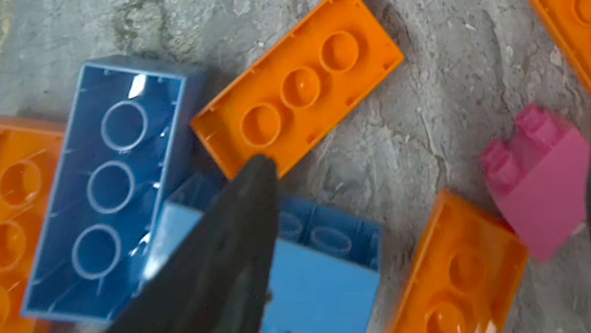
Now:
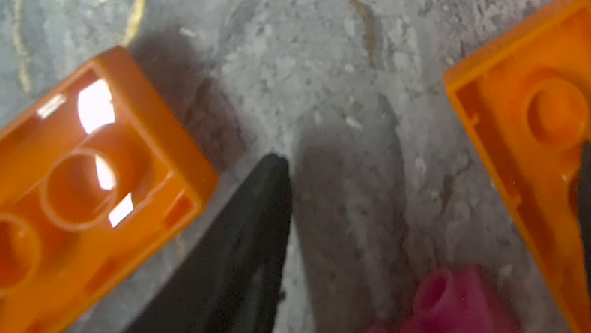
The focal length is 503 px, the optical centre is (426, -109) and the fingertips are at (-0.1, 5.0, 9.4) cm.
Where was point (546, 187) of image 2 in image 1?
[582, 49]
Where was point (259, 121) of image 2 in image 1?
[418, 27]
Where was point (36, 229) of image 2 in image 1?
[317, 74]
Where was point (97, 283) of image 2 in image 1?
[341, 111]
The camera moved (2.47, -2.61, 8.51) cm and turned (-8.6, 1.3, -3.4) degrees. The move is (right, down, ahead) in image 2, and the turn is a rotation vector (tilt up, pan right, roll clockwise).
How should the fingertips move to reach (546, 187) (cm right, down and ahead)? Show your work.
In image 1: (582, 49)
Lens distortion: small
Corrected for the turn = (582, 49) rotated by (8.6, -1.3, 3.4) degrees = (557, -23)
Parallax in y = -23 - 187 = -210 px
Pixels from centre = -23 - (-109) = 86 px
Depth = (focal length * move down - pixels from centre * move ahead) / parallax = (503 * (-2.61) - 86 * 8.51) / (-210) = (-1312.83 - 731.86) / (-210) = -2044.69 / (-210) = 9.7 cm
Right of the camera: about 2.3 cm
Down from the camera: about 5.4 cm
From the fingertips = (right, down, depth) - fingertips = (2.3, 5.4, 9.7) - (-0.1, 5.0, 9.4) = (2.4, 0.4, 0.3) cm
If I closed now, would that point be between the fingertips? maybe
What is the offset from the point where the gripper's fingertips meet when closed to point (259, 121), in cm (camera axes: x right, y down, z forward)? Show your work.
In image 1: (418, 27)
Lens distortion: small
Corrected for the turn = (418, 27) rotated by (8.6, -1.3, 3.4) degrees = (401, -52)
Parallax in y = -52 - 121 = -173 px
Pixels from centre = -52 - (-109) = 57 px
Depth = (focal length * move down - pixels from centre * move ahead) / parallax = (503 * (-2.61) - 57 * 8.51) / (-173) = (-1312.83 - 485.07) / (-173) = -1797.9 / (-173) = 10.4 cm
Right of the camera: about -3.4 cm
Down from the camera: about 4.4 cm
From the fingertips = (right, down, depth) - fingertips = (-3.4, 4.4, 10.4) - (-0.1, 5.0, 9.4) = (-3.3, -0.6, 1.0) cm
If I closed now, would that point be between the fingertips? maybe
